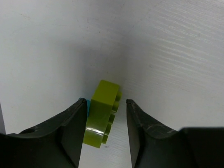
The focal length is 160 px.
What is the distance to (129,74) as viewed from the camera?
0.15 m

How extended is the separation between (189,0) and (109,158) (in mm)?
212

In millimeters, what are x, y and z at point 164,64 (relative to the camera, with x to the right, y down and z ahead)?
(45, -17, 139)

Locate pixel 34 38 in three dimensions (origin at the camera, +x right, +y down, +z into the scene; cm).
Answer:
(-7.3, -4.4, 15.3)

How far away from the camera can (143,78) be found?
0.491ft

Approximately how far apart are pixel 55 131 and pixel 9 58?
13.9cm

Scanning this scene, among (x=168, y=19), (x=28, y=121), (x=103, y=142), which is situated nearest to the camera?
(x=168, y=19)

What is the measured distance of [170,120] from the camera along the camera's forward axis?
169 millimetres

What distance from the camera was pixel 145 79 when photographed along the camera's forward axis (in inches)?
5.90

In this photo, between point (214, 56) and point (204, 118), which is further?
point (204, 118)

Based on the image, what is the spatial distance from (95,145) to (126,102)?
0.06 m

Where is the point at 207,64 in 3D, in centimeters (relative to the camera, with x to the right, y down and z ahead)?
(7.8, -1.6, 13.0)

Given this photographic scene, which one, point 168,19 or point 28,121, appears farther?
point 28,121

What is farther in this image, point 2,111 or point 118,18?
point 2,111

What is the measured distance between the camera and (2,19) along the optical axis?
0.492ft

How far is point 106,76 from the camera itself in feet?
0.52

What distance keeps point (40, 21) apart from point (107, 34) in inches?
2.41

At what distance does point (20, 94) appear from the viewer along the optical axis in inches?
7.86

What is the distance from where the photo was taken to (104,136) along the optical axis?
161mm

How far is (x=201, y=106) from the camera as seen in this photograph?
15.2 cm

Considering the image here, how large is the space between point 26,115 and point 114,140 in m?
0.12

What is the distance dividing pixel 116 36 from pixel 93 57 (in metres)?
0.03

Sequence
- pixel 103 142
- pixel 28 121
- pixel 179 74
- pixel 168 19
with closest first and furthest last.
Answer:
pixel 168 19
pixel 179 74
pixel 103 142
pixel 28 121
